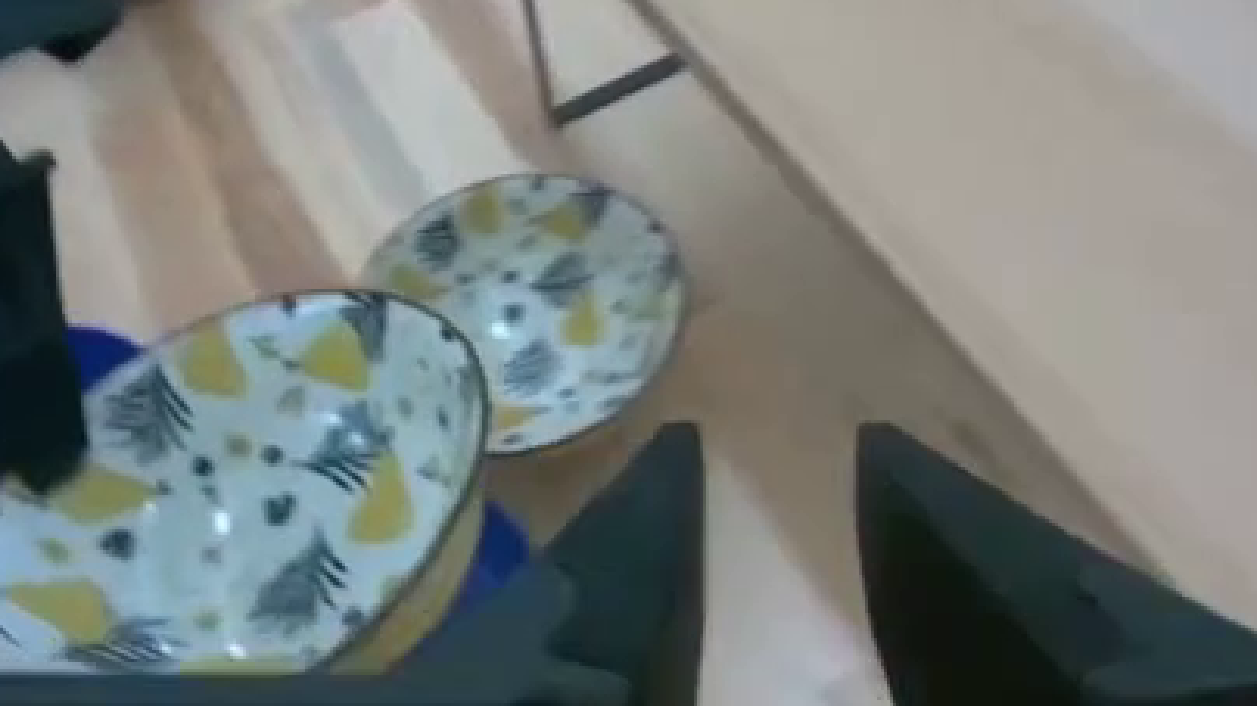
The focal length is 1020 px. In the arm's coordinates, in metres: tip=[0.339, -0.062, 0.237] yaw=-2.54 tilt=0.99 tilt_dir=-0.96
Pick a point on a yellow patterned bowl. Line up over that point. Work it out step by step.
Yellow patterned bowl: pixel (247, 545)
Going straight down, the gripper lands at: (744, 700)
Error right in the image ≈ -0.118 m
Error up in the image ≈ 0.042 m
Image right, in the arm's axes = (cos(yaw), sin(yaw)) = (cos(-2.54), sin(-2.54)) = (-0.824, -0.566)
Image up, in the arm's axes = (-sin(yaw), cos(yaw)) = (0.566, -0.824)
Move = error right × image right + error up × image up = -0.118 × (-0.824, -0.566) + 0.042 × (0.566, -0.824) = (0.121, 0.032) m
New position = tip + move = (0.339, -0.062) + (0.121, 0.032) = (0.460, -0.030) m
Length of the move = √(0.121² + 0.032²) = 0.125 m
Lined up already (within 0.02 m)? 0.125 ≥ 0.02, so no
